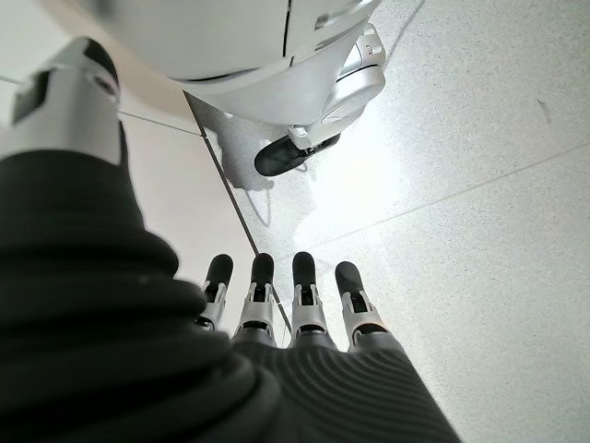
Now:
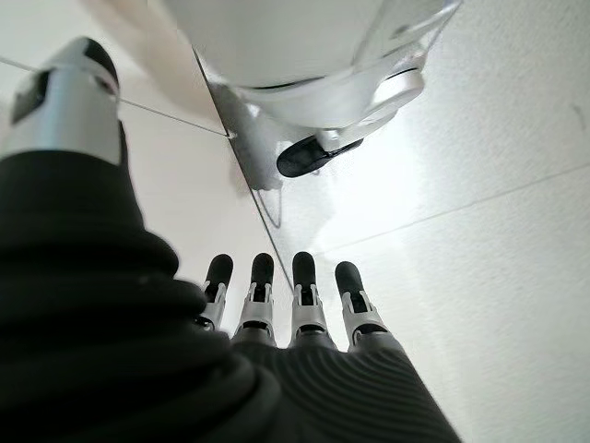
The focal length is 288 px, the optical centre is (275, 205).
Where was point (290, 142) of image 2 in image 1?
[268, 142]
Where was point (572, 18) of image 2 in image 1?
[537, 15]
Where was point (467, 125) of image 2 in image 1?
[438, 122]
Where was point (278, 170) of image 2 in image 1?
[256, 169]
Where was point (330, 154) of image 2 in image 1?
[307, 152]
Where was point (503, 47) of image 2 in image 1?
[471, 44]
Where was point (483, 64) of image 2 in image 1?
[452, 61]
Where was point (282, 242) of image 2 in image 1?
[261, 241]
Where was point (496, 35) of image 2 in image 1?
[464, 32]
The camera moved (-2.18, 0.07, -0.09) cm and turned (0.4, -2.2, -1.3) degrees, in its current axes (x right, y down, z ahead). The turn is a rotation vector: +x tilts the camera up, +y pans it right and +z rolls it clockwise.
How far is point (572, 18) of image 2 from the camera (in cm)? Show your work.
Same point in image 1: (537, 15)
Lens distortion: too large to triangulate
Depth by eye ≈ 49.3 cm
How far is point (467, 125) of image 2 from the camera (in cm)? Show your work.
Same point in image 1: (438, 122)
Lens distortion: too large to triangulate
Depth by eye ≈ 54.1 cm
